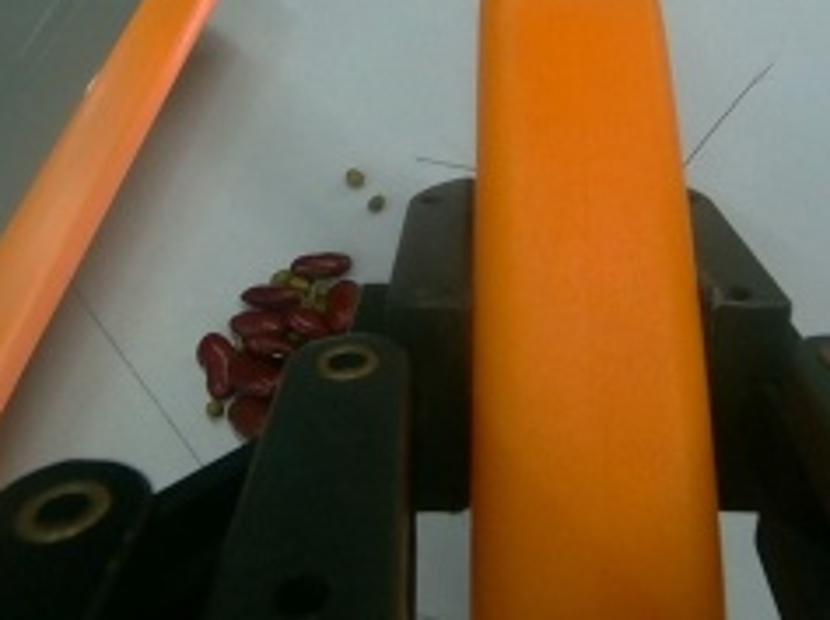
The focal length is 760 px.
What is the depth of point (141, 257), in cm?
19.4
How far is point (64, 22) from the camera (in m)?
0.235
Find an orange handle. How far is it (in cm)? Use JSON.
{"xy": [593, 446], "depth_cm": 6.9}
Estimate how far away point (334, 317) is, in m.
0.179
